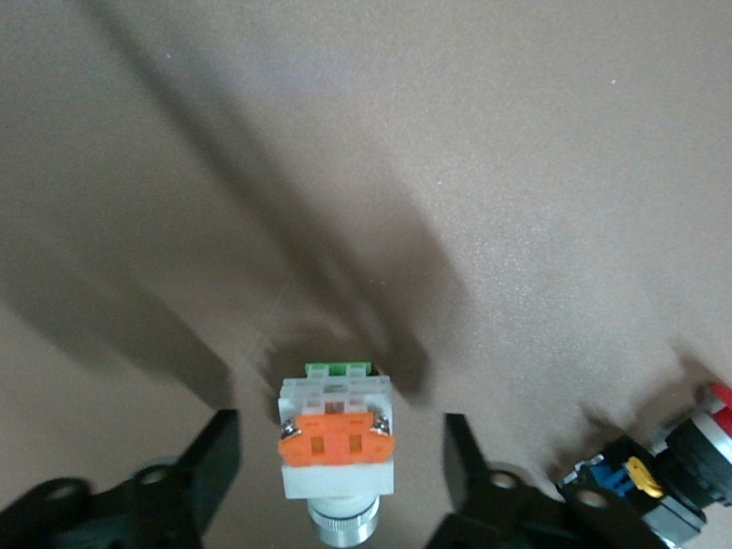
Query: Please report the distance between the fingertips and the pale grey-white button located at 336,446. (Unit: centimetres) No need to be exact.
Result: 3 centimetres.
